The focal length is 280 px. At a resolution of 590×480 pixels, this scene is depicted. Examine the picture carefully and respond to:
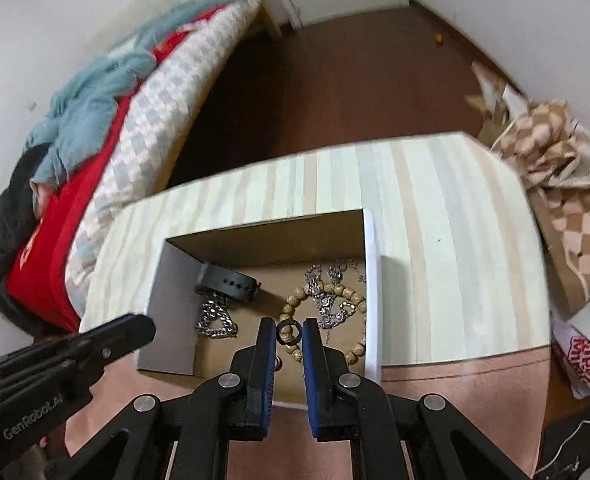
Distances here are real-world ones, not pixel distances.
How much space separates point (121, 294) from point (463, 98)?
1195 mm

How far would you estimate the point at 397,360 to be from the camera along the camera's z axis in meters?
0.177

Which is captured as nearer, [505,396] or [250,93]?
[505,396]

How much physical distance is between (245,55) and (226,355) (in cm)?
204.0

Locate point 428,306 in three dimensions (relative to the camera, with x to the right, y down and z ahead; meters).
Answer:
(0.100, 0.048, 0.186)

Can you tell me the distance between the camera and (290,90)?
1.182 meters

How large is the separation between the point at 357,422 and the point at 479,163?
24.9 centimetres

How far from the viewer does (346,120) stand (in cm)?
95.4

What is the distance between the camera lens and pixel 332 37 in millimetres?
1366

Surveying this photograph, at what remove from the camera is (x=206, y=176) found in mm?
1081

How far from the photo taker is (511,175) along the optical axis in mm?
191

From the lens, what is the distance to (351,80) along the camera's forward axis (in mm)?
1071

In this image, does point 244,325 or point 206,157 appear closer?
point 244,325

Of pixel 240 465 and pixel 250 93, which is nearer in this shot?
pixel 240 465

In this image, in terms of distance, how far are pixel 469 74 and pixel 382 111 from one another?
1.645 feet

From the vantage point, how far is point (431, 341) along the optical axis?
174 millimetres

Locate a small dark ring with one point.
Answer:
(289, 333)

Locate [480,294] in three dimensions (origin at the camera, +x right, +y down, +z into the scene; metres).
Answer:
(0.141, 0.039, 0.172)
